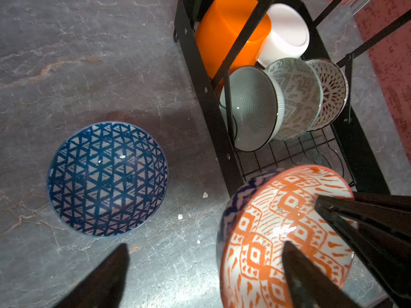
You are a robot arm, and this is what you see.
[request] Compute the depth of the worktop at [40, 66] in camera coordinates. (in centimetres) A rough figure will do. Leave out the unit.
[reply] 24
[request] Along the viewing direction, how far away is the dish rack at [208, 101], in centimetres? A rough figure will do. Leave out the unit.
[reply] 25
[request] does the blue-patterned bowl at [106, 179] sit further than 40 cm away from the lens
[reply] Nope
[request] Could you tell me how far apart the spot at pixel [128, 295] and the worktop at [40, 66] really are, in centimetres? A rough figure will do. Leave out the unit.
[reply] 31
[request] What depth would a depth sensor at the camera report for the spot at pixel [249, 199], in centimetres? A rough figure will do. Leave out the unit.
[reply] 10
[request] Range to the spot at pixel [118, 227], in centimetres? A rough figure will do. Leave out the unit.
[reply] 19
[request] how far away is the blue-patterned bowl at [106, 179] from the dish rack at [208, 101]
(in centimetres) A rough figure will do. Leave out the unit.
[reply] 17
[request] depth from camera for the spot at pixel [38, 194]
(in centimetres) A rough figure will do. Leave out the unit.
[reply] 21
